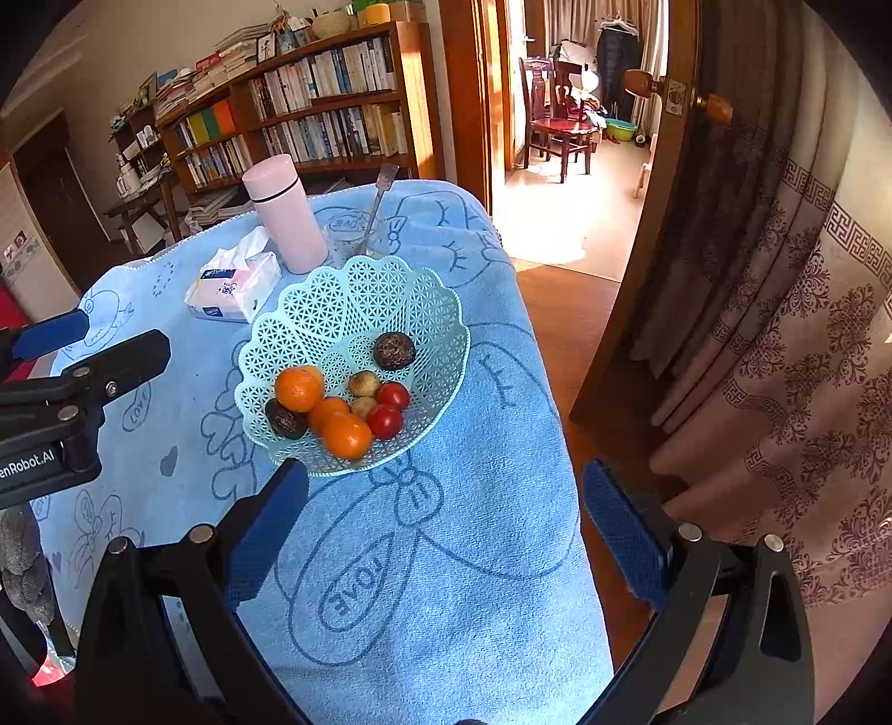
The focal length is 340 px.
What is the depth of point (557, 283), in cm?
143.4
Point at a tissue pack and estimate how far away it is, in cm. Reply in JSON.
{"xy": [233, 285], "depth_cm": 35.8}
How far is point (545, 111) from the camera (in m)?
2.037
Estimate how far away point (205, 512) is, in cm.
25.4
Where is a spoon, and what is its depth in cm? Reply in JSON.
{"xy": [388, 172], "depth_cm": 34.6}
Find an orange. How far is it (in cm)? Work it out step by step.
Position in the image: (345, 431)
Opposite edges: (322, 431), (372, 441)
Span in pixels = √((372 − 322)² + (441 − 431)²) = 51 px
Actual span ≈ 3.8 cm
Depth = focal length × actual span / span in pixels = 340 × 3.8 / 51 = 25.3 cm
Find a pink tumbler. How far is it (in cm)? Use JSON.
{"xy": [274, 184], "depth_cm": 31.4}
